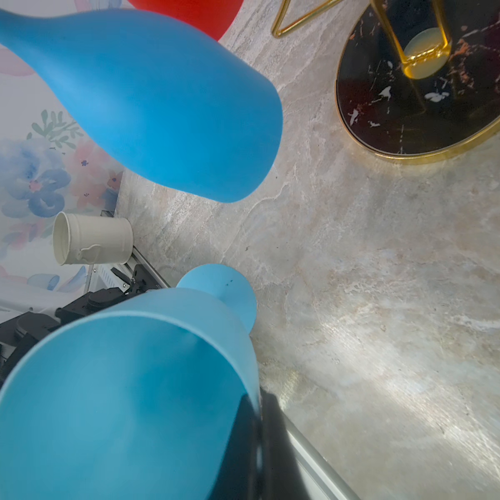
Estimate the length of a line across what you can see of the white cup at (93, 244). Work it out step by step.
Real span: about 8.3 cm
Opposite edges: (93, 216), (93, 263)
Span in the image = 263 - 216 = 47 px
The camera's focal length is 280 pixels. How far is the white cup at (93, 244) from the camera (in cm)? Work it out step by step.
Distance = focal length * real span / span in the image = 280 * 8.3 / 47 = 49.4 cm
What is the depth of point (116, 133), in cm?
12.4
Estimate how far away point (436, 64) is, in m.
0.22
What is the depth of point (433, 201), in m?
0.24
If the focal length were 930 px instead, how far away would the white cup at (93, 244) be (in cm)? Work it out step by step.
Distance = focal length * real span / span in the image = 930 * 8.3 / 47 = 164.2 cm
